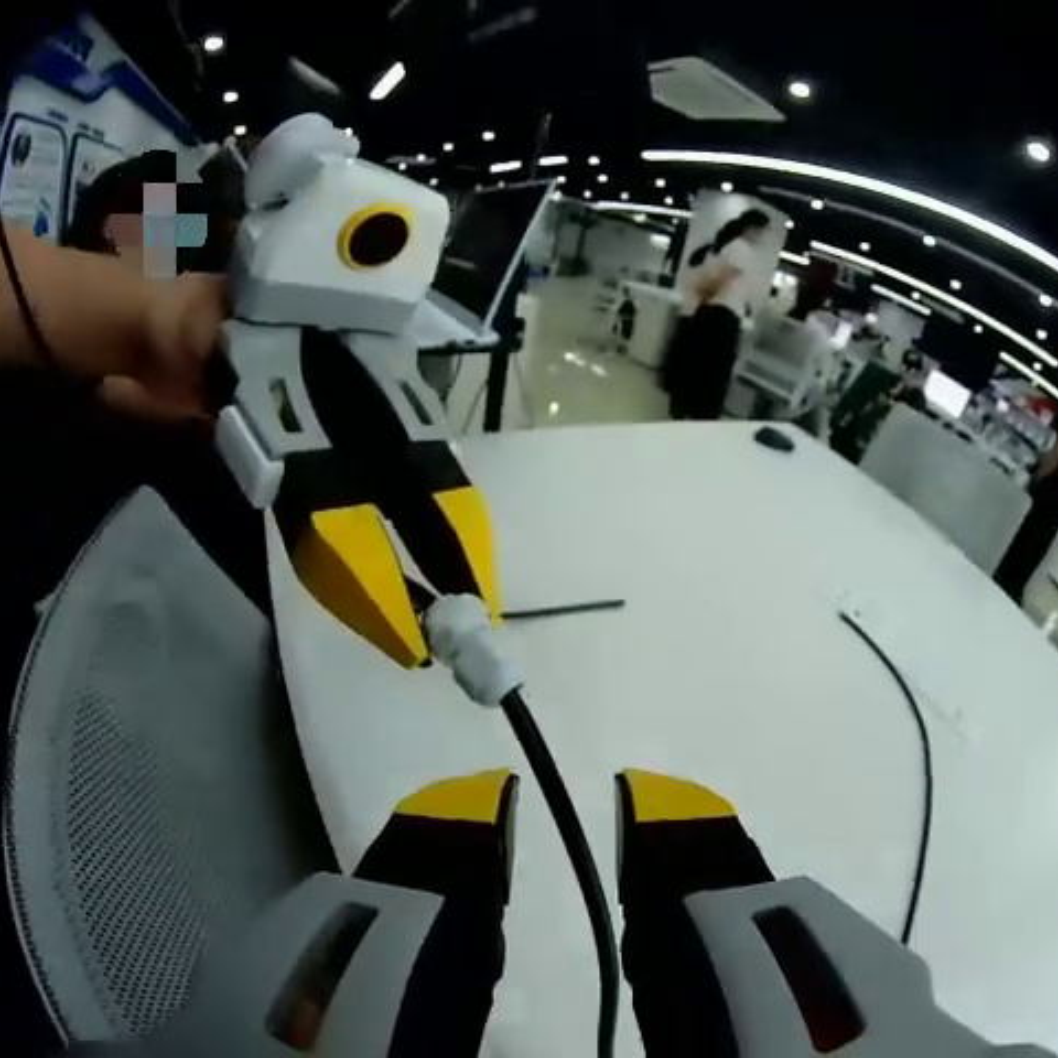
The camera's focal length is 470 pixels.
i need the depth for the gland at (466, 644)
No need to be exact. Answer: It's about 0.12 m away.
